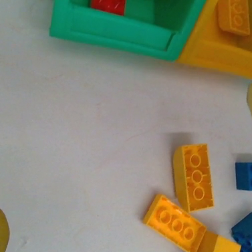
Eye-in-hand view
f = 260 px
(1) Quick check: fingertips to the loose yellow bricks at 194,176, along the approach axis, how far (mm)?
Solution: 148
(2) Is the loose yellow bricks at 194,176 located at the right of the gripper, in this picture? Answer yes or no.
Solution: Yes
